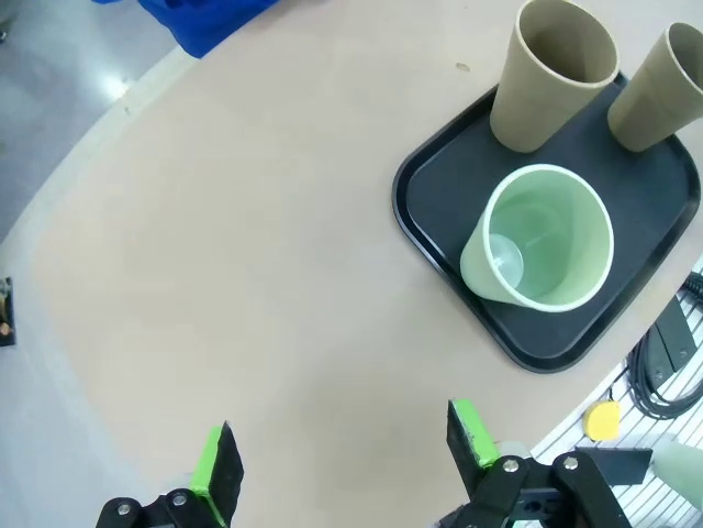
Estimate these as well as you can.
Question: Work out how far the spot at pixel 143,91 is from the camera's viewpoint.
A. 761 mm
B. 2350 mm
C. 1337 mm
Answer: C

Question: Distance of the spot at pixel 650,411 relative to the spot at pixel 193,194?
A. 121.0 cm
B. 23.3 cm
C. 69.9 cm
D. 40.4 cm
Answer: C

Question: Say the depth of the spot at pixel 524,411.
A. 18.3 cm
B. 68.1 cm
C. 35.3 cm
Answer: C

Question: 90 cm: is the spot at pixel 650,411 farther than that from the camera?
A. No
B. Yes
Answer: A

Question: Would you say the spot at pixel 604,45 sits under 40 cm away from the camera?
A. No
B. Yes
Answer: B

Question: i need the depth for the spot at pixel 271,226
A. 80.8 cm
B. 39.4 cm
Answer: B

